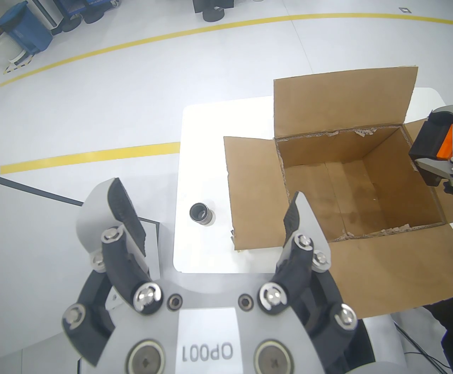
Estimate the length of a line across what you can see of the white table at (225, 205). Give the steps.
Actual size ~ 58.4 cm
Edges: (224, 101), (227, 273)
Size in the image = sqrt((227 - 224)**2 + (273 - 101)**2) = 172 px
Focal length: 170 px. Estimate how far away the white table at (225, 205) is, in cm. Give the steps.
Distance from the camera = focal length * actual size / size in the image = 170 * 58.4 / 172 = 57.7 cm
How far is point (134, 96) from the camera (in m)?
1.57
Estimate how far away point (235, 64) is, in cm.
156.0
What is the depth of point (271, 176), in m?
0.34
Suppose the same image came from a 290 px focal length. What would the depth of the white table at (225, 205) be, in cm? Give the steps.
Distance from the camera = focal length * actual size / size in the image = 290 * 58.4 / 172 = 98.5 cm
